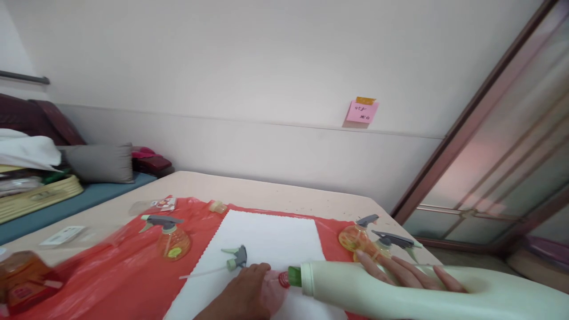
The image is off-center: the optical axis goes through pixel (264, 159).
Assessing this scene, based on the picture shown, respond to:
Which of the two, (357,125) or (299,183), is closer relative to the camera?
(357,125)

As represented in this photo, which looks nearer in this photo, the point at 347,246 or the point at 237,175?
the point at 347,246

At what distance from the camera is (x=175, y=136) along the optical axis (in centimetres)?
96.9

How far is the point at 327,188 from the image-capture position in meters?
0.893

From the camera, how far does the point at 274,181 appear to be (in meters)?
0.939

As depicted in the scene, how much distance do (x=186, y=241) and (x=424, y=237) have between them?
165.0 centimetres

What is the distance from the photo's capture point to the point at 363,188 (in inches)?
34.18

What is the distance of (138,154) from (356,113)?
4.297ft

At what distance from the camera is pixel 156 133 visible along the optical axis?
0.971 m

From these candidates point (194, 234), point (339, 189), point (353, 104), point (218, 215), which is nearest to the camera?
point (194, 234)

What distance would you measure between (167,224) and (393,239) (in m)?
0.584

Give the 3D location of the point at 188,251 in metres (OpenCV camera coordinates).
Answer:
(-0.226, 0.364, 0.421)

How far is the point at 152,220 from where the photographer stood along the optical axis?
34.7cm

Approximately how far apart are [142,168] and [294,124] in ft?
3.327

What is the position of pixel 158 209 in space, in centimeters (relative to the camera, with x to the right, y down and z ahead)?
(-43.4, 26.7, 57.7)

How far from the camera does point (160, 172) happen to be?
0.925 meters

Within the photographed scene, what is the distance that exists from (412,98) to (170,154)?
1505 millimetres

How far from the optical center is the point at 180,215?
566 mm

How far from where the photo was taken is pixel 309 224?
58.5 centimetres

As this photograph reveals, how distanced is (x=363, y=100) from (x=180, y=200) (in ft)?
3.628

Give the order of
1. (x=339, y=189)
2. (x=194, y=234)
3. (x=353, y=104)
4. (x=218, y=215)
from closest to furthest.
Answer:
(x=194, y=234), (x=218, y=215), (x=353, y=104), (x=339, y=189)

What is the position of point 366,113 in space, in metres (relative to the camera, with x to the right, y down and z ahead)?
(0.535, -0.331, 0.734)
